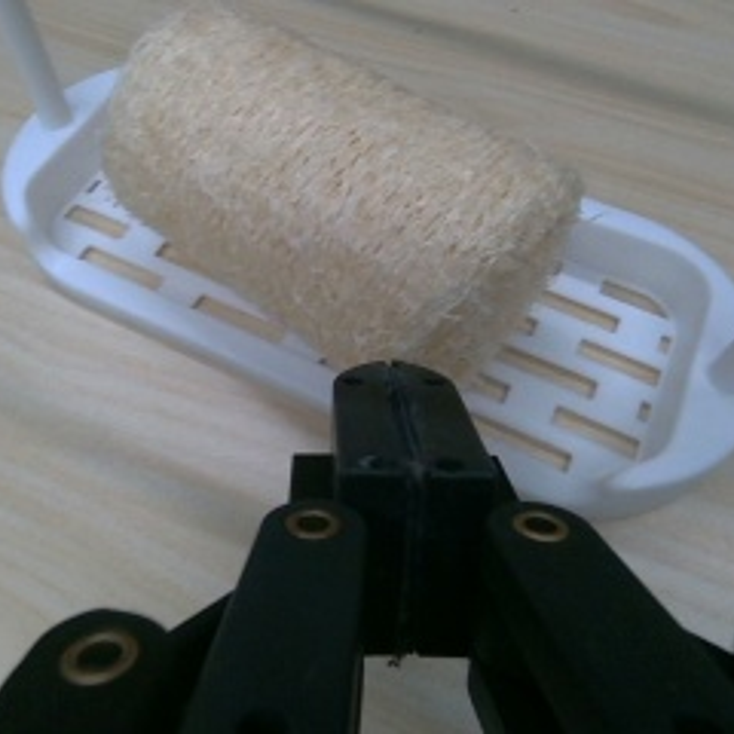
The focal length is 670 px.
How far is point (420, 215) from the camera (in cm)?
10.3
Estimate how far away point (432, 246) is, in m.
0.103
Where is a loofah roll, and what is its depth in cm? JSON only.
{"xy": [377, 218], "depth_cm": 10.5}
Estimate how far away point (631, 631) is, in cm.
5.4
